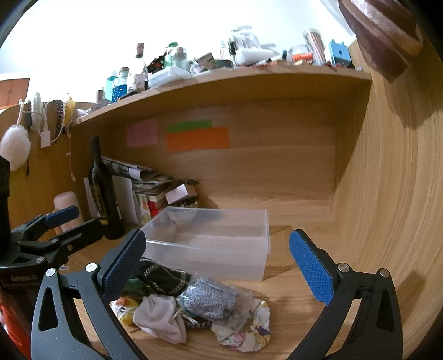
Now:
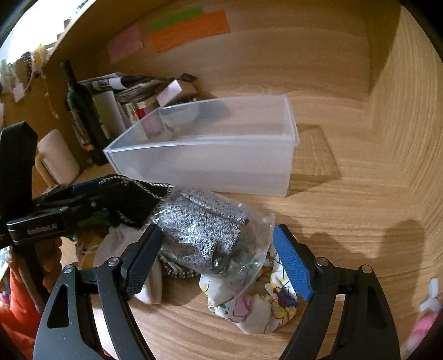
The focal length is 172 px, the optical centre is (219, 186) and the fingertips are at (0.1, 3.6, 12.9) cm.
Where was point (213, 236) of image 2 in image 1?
[223, 301]
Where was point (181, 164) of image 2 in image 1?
[187, 256]
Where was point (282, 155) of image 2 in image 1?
[259, 254]
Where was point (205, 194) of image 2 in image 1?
[214, 281]
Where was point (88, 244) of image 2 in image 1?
[127, 306]
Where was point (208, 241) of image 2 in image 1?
[221, 303]
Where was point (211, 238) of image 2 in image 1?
[222, 302]
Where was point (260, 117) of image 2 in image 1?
[246, 224]
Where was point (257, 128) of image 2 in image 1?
[242, 231]
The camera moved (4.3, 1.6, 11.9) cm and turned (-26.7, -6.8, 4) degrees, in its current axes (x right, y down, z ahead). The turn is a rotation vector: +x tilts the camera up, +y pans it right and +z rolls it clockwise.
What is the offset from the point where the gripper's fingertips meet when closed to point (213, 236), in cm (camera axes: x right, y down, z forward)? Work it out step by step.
In image 1: (223, 301)
Lens distortion: too large to triangulate
Estimated depth ≈ 12.0 cm
Right of the camera = (x - centre x) * depth / focal length = (213 - 219) * 12.0 / 172 = -0.4 cm
Down from the camera = (y - centre y) * depth / focal length = (236 - 186) * 12.0 / 172 = 3.5 cm
From the fingertips = (right, down, depth) - fingertips = (-0.4, 3.5, 12.0) - (0.1, 3.6, 12.9) = (-0.5, -0.1, -0.9) cm
Would the fingertips close on that exact spot? yes
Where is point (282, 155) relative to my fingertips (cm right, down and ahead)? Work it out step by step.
In image 1: (259, 254)
Lens distortion: too large to triangulate
Estimated depth ≈ 14.6 cm
Right of the camera ≈ 5.7 cm
Down from the camera ≈ -2.8 cm
From the fingertips = (right, down, depth) - fingertips = (5.7, -2.8, 14.6) - (0.1, 3.6, 12.9) = (5.6, -6.4, 1.7) cm
Would the fingertips close on that exact spot? no
